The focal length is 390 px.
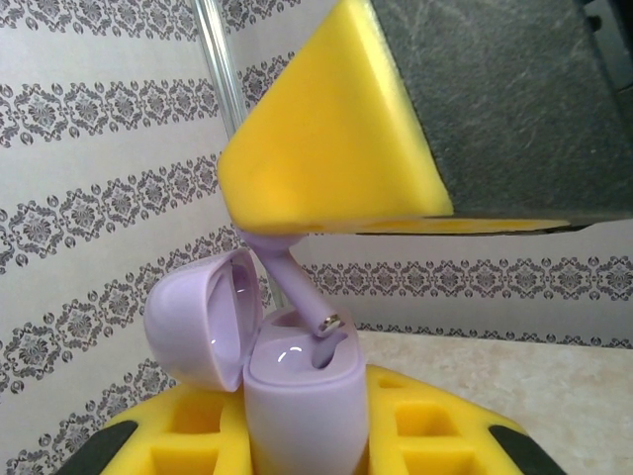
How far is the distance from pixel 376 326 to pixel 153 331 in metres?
0.756

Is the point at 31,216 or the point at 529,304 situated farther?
the point at 529,304

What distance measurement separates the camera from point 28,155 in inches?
18.47

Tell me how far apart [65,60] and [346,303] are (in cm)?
62.0

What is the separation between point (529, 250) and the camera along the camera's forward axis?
599 millimetres

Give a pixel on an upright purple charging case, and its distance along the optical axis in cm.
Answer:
(307, 397), 6.3 cm

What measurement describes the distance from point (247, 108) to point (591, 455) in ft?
2.371

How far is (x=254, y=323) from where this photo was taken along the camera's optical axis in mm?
84

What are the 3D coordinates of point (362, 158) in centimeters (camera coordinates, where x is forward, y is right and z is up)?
(5.7, 0.8, 1.2)

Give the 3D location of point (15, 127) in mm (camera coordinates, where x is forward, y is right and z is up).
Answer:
(460, -352, 136)

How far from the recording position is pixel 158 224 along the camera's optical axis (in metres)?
0.623

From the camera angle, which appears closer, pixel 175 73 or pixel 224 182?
pixel 224 182

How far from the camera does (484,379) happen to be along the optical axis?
20.85 inches

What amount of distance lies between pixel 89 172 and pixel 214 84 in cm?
31.2

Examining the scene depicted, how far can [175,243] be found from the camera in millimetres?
647

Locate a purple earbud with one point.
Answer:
(297, 287)

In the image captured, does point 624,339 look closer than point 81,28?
No

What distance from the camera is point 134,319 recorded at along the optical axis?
0.576 m

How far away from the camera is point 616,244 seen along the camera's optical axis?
0.539 metres
